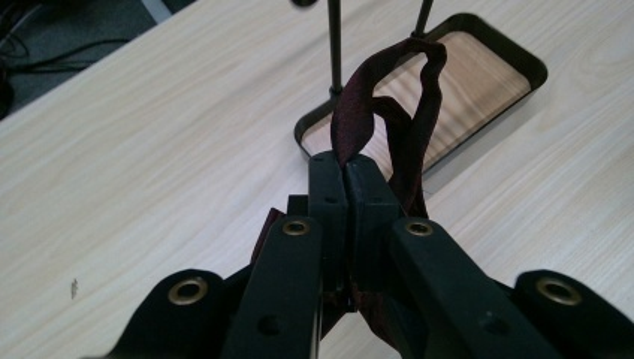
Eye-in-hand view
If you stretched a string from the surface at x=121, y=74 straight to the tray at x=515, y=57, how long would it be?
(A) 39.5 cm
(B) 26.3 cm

A

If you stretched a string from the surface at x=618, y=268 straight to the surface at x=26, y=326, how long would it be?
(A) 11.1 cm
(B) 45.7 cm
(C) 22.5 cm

B

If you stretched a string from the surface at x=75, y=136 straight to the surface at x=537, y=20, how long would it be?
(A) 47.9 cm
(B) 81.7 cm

A

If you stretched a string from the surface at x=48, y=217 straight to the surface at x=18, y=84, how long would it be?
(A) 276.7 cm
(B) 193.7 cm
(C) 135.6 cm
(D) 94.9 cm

C

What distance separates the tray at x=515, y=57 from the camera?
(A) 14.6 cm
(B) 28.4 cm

B

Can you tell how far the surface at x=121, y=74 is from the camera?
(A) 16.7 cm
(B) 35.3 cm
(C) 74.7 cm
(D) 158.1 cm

B

